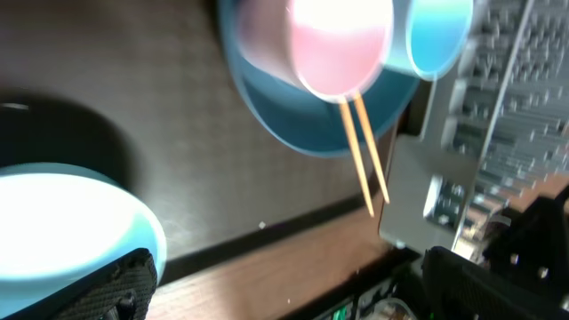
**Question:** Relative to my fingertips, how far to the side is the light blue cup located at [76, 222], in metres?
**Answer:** 0.134 metres to the left

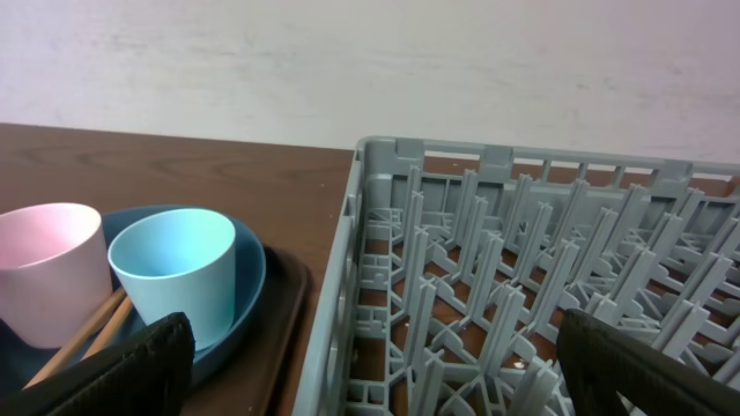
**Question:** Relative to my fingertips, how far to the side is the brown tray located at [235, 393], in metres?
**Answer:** 0.087 metres to the left

